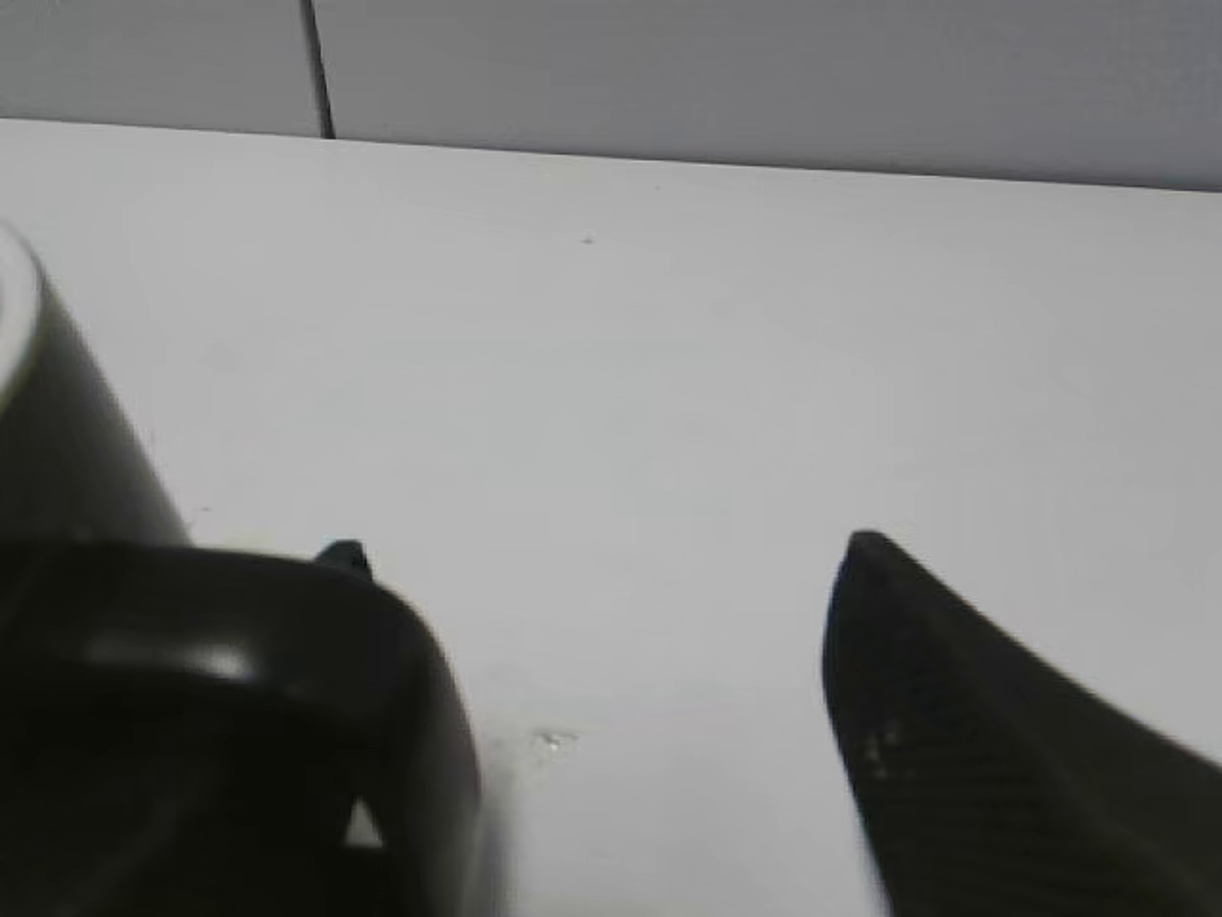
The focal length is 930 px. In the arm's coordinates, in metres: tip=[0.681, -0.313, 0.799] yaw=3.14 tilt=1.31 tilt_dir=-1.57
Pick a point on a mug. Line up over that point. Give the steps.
Mug: at (67, 449)
Going straight down, the gripper lands at: (608, 771)
Error right in the image: about -0.042 m
Error up in the image: about -0.019 m (as if seen from straight overhead; perspective puts the point's pixel above the landing spot)
Image right, in the arm's axes = (cos(yaw), sin(yaw)) = (cos(3.14), sin(3.14)) = (-1.000, 0.002)
Image up, in the arm's axes = (-sin(yaw), cos(yaw)) = (-0.002, -1.000)
Move = error right * image right + error up * image up = -0.042 * (-1.000, 0.002) + (-0.019) * (-0.002, -1.000) = (0.042, 0.019) m
Target = tip + move = (0.681, -0.313) + (0.042, 0.019) = (0.723, -0.294) m
Distance to move = sqrt(0.042^2 + 0.019^2) = 0.046 m
Lined up before the move (within 0.02 m)? 0.046 >= 0.02, so no
